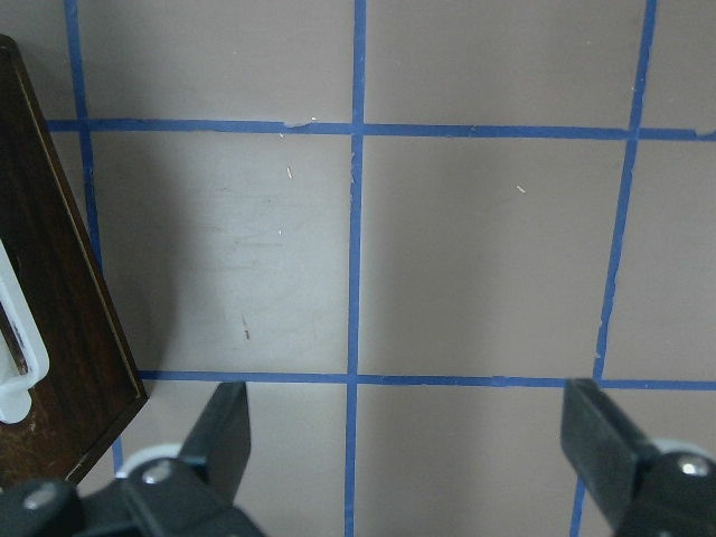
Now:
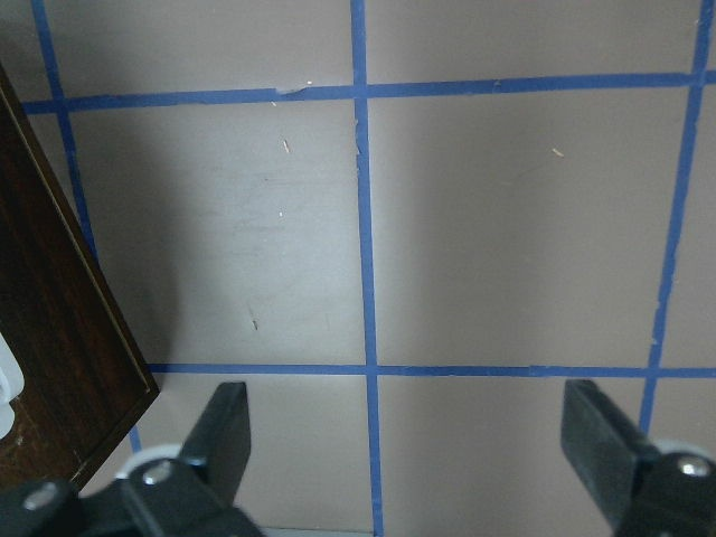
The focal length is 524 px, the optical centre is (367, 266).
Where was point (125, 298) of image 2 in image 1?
[124, 305]
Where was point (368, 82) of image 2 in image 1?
[365, 121]
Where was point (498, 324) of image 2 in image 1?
[467, 338]
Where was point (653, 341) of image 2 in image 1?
[597, 355]
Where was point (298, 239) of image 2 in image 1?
[293, 256]
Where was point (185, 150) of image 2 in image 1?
[196, 171]
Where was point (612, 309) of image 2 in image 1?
[564, 326]
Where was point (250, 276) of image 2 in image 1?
[246, 288]
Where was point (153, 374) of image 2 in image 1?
[144, 381]
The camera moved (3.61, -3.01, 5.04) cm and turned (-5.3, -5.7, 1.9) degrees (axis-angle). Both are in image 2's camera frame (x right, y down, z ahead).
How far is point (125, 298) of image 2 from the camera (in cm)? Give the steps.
Same point in image 1: (124, 305)
Lens distortion: small
Corrected for the turn = (124, 305) rotated by (5.3, 5.7, -1.9) degrees = (186, 263)
Shift in x = 186 − 125 = 61 px
Pixels from centre = 186 − 367 = -181 px
Depth = (focal length × move right − pixels from centre × move ahead) / shift = (524 × 3.61 − (-181) × 5.04) / 61 = (1891.64 − (-912.24)) / 61 = 2803.88 / 61 = 46.0 cm
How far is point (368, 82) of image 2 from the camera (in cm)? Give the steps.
Same point in image 1: (365, 121)
Lens distortion: small
Corrected for the turn = (365, 121) rotated by (5.3, 5.7, -1.9) degrees = (412, 66)
Shift in x = 412 − 368 = 44 px
Pixels from centre = 412 − 367 = 45 px
Depth = (focal length × move right − pixels from centre × move ahead) / shift = (524 × 3.61 − 45 × 5.04) / 44 = (1891.64 − 226.8) / 44 = 1664.84 / 44 = 37.8 cm
